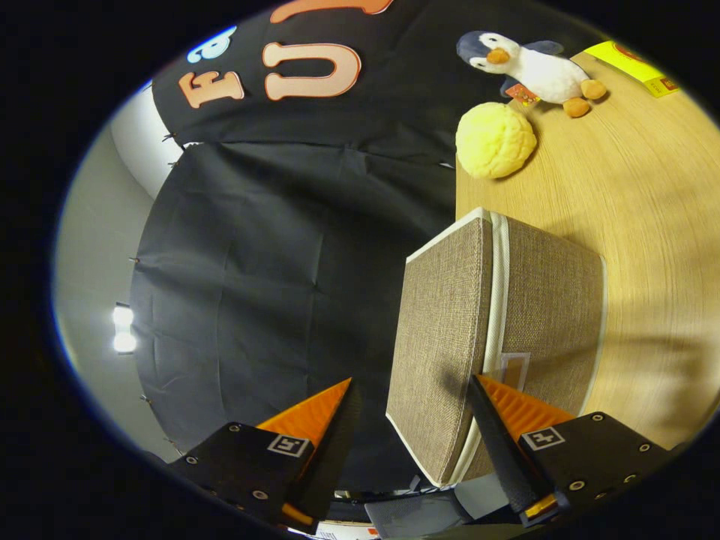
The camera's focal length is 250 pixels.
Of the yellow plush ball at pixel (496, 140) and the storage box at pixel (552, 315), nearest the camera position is the storage box.
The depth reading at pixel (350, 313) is 88.7 cm.
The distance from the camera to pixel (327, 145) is 84.7 cm.
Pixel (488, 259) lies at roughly 14.6 cm from the camera.
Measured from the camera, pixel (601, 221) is 18.3 cm away.
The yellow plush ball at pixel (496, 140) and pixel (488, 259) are 30.8 cm apart.
